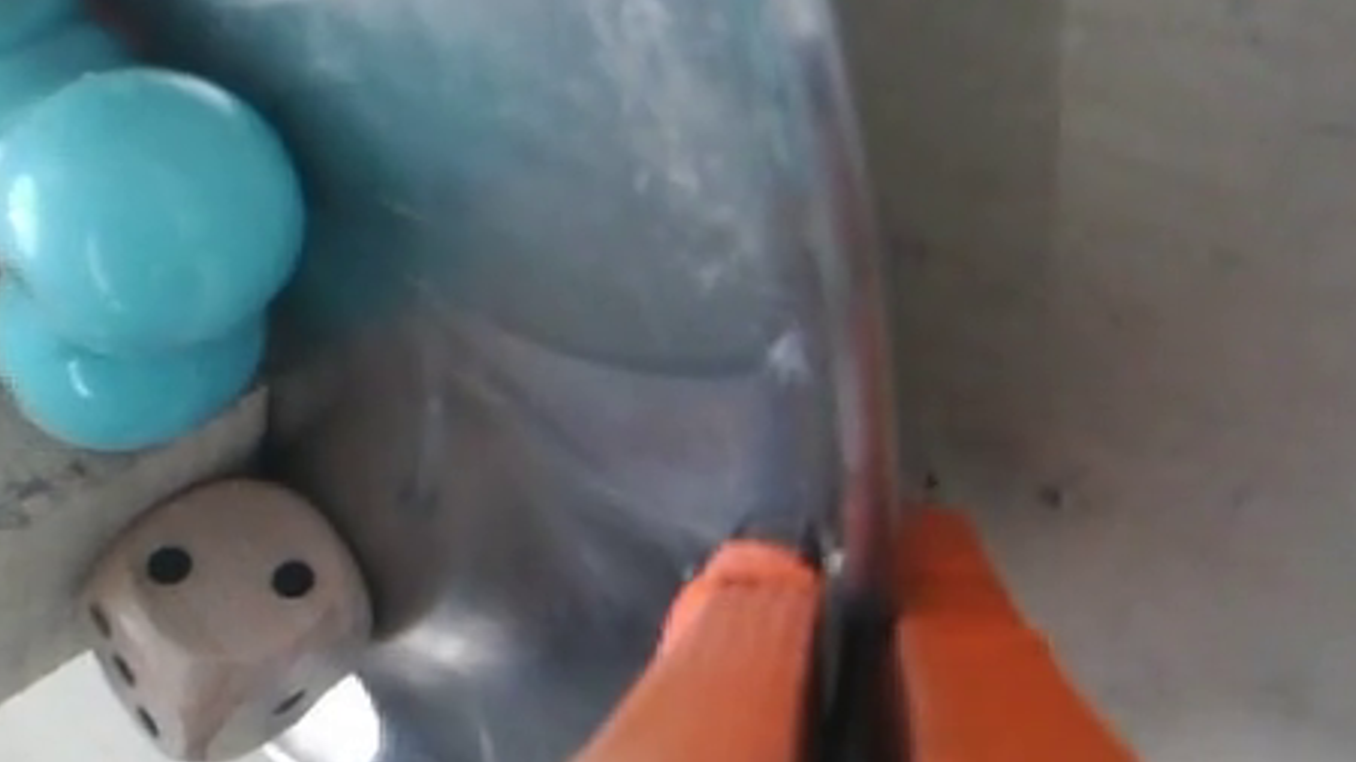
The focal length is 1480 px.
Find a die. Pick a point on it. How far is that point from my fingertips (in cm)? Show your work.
Where the fingertips would meet: at (851, 623), depth ≈ 12.0 cm
Die: at (227, 618), depth ≈ 16.9 cm
Ahead = object depth − fingertip depth = 16.9 − 12.0 = 4.9 cm
Right of the fingertips ≈ -7.1 cm
Down from the fingertips ≈ 1.2 cm
Total distance = √(ahead² + right² + down²) = √(4.9² + (-7.1)² + 1.2²) = 8.7 cm
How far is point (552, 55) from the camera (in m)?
0.13
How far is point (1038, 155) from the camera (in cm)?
12.1
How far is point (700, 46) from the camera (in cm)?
12.4
